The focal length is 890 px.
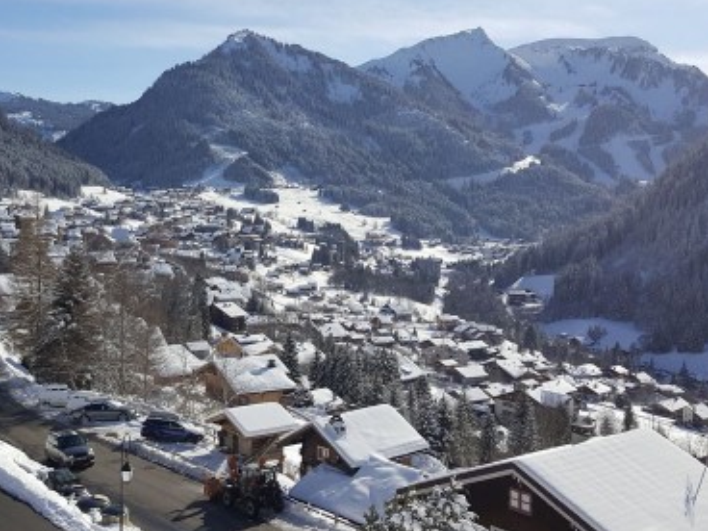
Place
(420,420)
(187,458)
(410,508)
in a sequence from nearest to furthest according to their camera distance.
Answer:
(410,508), (187,458), (420,420)

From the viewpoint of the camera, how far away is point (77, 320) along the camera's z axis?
45674 millimetres

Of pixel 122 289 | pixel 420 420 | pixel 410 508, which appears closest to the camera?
pixel 410 508

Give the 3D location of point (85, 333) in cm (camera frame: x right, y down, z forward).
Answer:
(-1415, 360, 4588)

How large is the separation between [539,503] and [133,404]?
22.3 metres

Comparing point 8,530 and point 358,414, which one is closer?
point 8,530

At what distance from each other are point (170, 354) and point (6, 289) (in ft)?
66.1

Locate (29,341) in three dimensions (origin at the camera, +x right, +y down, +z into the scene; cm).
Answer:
(-1824, 428, 4870)

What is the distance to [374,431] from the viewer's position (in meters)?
37.7

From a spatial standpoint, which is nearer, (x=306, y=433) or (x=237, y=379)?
(x=306, y=433)

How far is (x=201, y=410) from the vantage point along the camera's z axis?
57593 millimetres

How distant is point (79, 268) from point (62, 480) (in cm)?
1916

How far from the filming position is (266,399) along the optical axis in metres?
58.8

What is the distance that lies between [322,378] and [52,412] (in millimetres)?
39751

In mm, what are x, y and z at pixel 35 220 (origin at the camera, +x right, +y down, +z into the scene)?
(-21972, -3130, 59863)

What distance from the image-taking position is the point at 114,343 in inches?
2063

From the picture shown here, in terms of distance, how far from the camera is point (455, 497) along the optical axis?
1352cm

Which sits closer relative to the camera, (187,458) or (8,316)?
(187,458)

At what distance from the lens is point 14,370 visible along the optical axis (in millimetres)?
47476

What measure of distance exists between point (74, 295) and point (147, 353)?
10.7m

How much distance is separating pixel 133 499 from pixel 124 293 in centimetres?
2607

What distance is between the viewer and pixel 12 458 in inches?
1144

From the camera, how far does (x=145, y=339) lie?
182 feet
